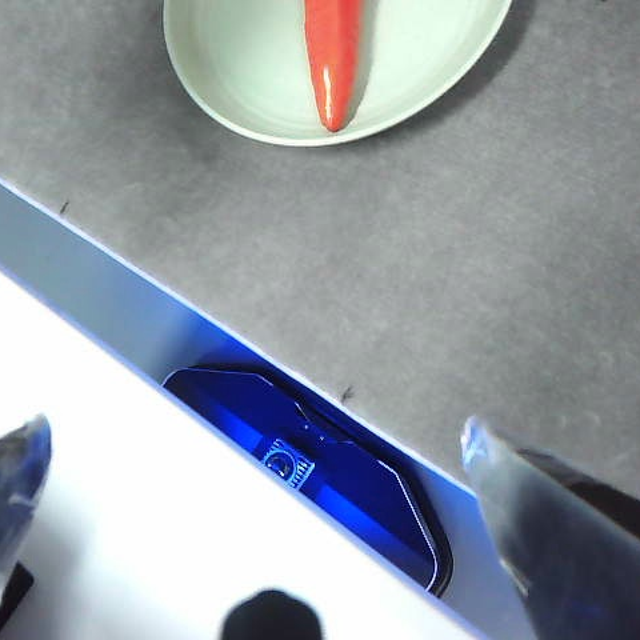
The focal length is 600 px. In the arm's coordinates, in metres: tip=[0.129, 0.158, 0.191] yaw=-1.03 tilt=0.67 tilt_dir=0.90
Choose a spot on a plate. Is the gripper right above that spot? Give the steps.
Plate: at (239, 56)
Going straight down, the gripper lands at: (356, 457)
Gap right in the picture: about -0.064 m
Gap up in the picture: about 0.240 m
Picture right, in the arm's axes = (cos(yaw), sin(yaw)) = (cos(-1.03), sin(-1.03)) = (0.515, -0.857)
Picture up, in the arm's axes = (-sin(yaw), cos(yaw)) = (0.857, 0.515)
Move = gap right * picture right + gap up * picture up = -0.064 * (0.515, -0.857) + 0.240 * (0.857, 0.515) = (0.173, 0.178) m
Target = tip + move = (0.129, 0.158) + (0.173, 0.178) = (0.302, 0.336) m
Distance to move = sqrt(0.173^2 + 0.178^2) = 0.248 m
Lined up (within 0.02 m)? 0.248 >= 0.02, so no
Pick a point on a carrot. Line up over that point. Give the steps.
Carrot: at (334, 20)
Going straight down, the gripper lands at: (356, 457)
Gap right in the picture: about -0.001 m
Gap up in the picture: about 0.226 m
Picture right, in the arm's axes = (cos(yaw), sin(yaw)) = (cos(-1.03), sin(-1.03)) = (0.515, -0.857)
Picture up, in the arm's axes = (-sin(yaw), cos(yaw)) = (0.857, 0.515)
Move = gap right * picture right + gap up * picture up = -0.001 * (0.515, -0.857) + 0.226 * (0.857, 0.515) = (0.193, 0.117) m
Target = tip + move = (0.129, 0.158) + (0.193, 0.117) = (0.322, 0.275) m
Distance to move = sqrt(0.193^2 + 0.117^2) = 0.226 m
Already lined up (within 0.02 m)? 0.226 >= 0.02, so no
